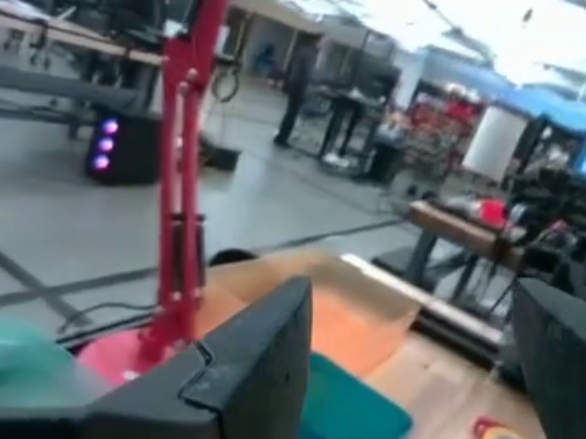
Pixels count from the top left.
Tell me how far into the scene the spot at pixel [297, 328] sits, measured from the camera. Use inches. Roughly 4 in.
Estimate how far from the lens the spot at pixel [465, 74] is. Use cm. Somewhere near 476 cm.
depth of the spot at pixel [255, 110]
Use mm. The spot at pixel [255, 110] sits about 5442 mm away.
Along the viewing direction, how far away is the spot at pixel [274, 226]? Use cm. Depth: 359 cm.
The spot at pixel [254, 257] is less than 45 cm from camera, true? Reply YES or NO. NO
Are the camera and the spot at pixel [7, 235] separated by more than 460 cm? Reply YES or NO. NO
